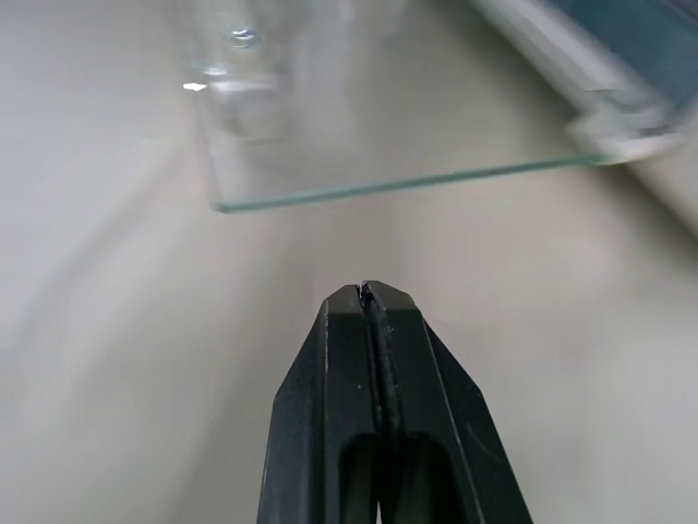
Tell me the distance between the camera and the spot at column 627, row 67. Tell me briefly. Answer: I'd say 14.8 centimeters.
Tell me how far it is between the spot at column 393, row 344 and the spot at column 608, row 123. Tell me briefly. Answer: Around 13.8 centimeters, point to point.
The spot at column 608, row 123 or the spot at column 390, row 357: which one is farther away from the camera? Tell me briefly. Answer: Probably the spot at column 608, row 123.
Not the pixel distance, the real one: how far is the spot at column 408, row 354 from the spot at column 390, row 357? Tell me briefly. Answer: That's roughly 0.3 centimeters.
Distance from the spot at column 627, row 67 to the spot at column 407, row 348? Tell me briefly. Answer: roughly 14.5 centimeters
